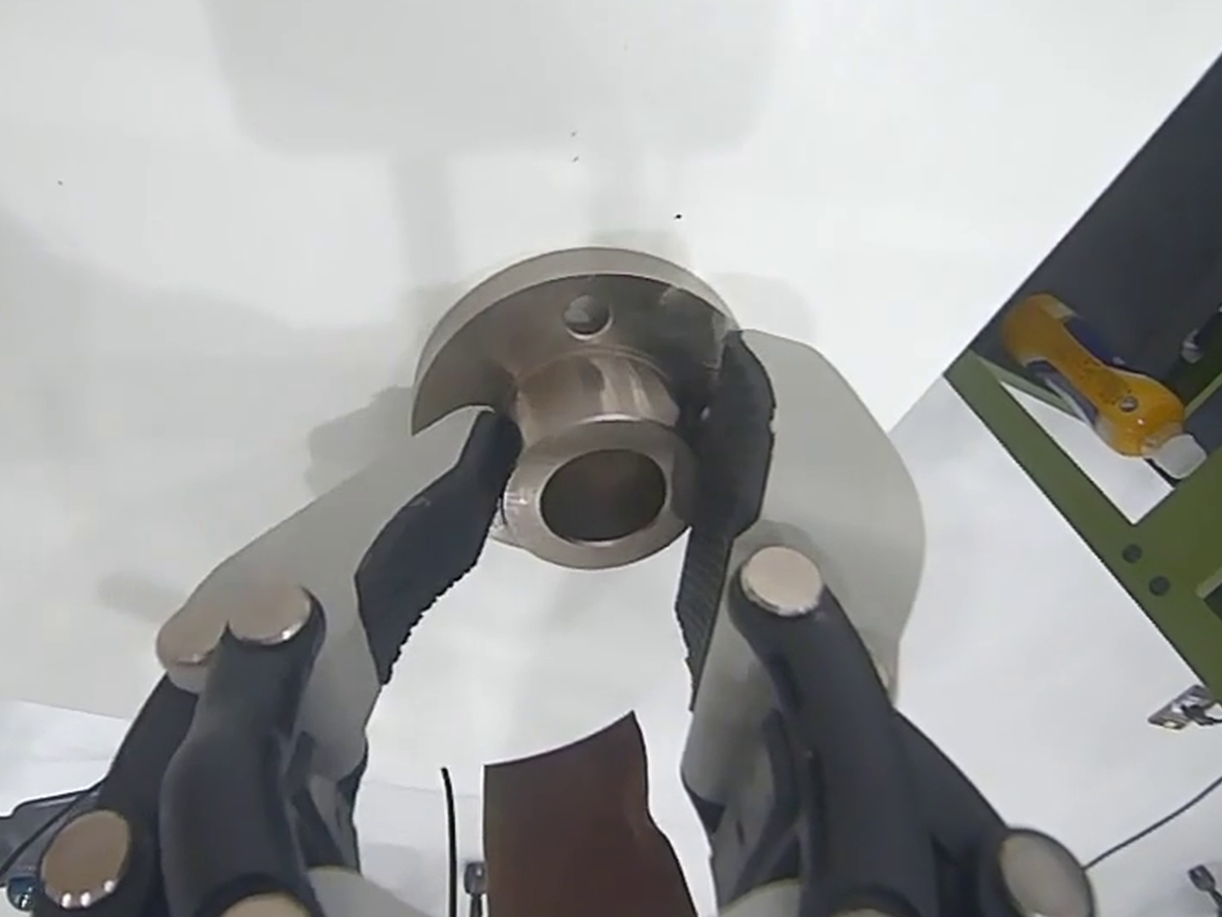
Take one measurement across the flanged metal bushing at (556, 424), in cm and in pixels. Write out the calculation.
True size ≈ 4.4 cm
Opposite edges: (530, 549), (594, 249)
Size in pixels = √((594 - 530)² + (549 - 249)²) = 307 px
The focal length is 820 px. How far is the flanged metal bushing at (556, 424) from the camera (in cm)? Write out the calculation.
Depth = focal length · true size / size in pixels = 820 · 4.4 / 307 = 11.8 cm
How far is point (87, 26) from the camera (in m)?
0.094
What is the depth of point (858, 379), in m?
0.138
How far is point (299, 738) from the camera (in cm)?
7.7
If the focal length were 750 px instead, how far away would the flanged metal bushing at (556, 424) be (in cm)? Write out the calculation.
Depth = focal length · true size / size in pixels = 750 · 4.4 / 307 = 10.7 cm
